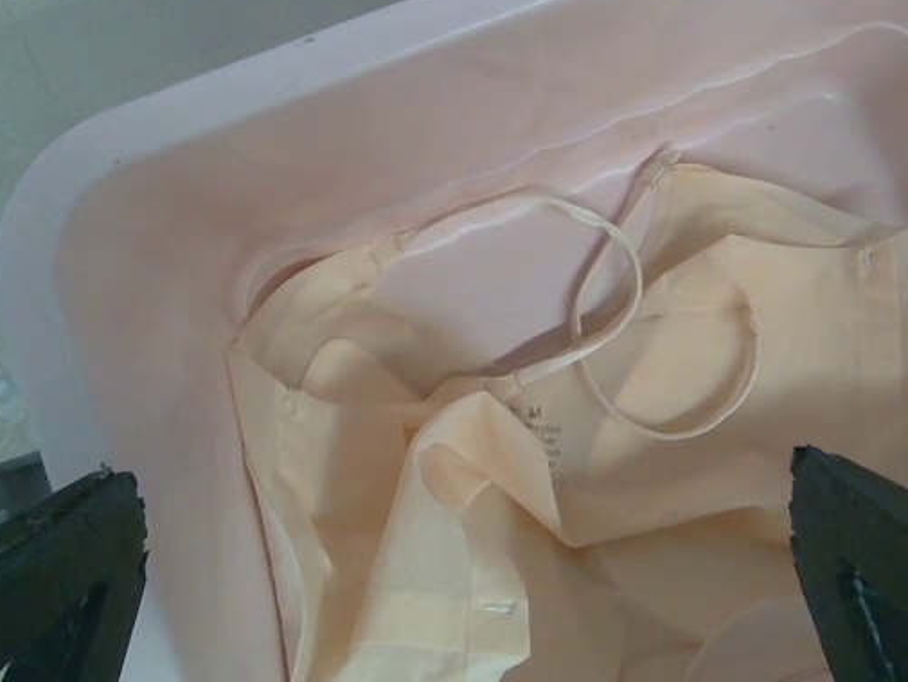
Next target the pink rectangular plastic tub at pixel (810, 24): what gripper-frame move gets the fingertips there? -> 115 millimetres right, 41 millimetres up and 168 millimetres forward from the fingertips.
